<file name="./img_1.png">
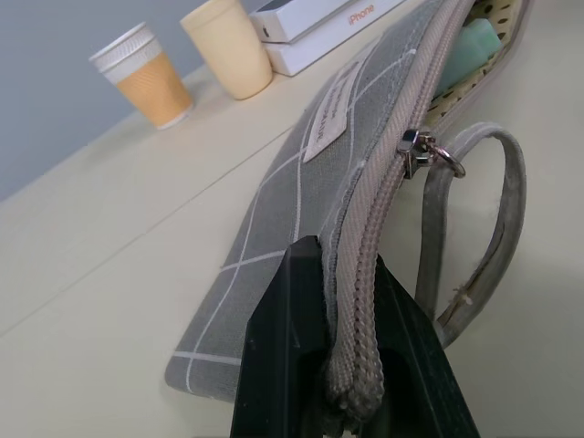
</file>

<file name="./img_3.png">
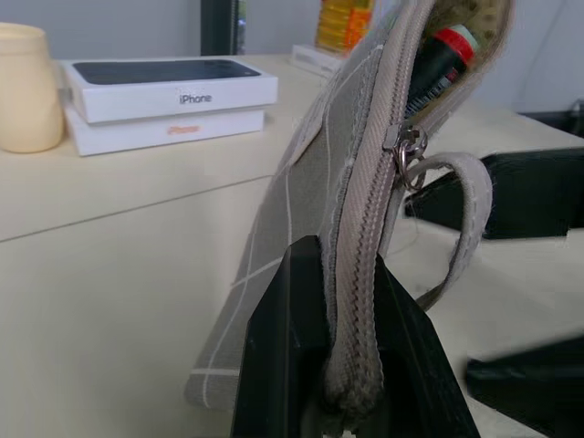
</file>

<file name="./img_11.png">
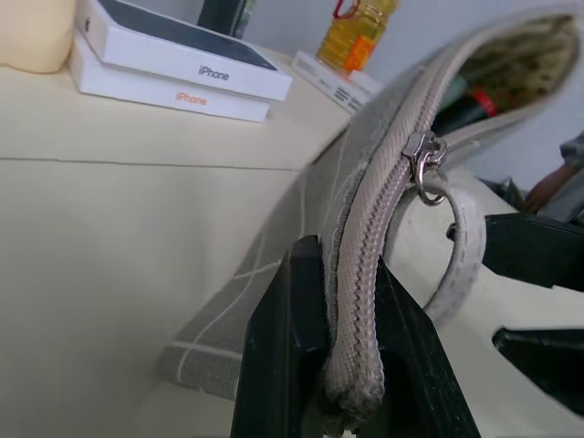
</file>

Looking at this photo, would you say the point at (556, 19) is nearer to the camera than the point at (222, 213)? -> Yep.
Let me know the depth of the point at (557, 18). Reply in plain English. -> I'd estimate 0.101 meters.
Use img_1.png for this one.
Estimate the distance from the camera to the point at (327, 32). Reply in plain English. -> Approximately 0.336 meters.
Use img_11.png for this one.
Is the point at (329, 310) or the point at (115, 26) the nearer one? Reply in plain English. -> The point at (329, 310), I think.
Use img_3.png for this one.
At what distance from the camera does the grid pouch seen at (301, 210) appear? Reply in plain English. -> 0.121 meters or so.
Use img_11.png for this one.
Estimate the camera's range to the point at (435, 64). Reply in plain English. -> Estimated at 0.088 meters.
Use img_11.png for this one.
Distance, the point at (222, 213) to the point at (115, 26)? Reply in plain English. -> About 0.161 meters.
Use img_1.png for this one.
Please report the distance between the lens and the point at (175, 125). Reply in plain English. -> About 0.417 meters.
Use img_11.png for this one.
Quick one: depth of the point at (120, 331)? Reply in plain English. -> Roughly 0.139 meters.
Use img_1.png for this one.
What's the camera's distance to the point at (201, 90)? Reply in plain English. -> About 0.467 meters from the camera.
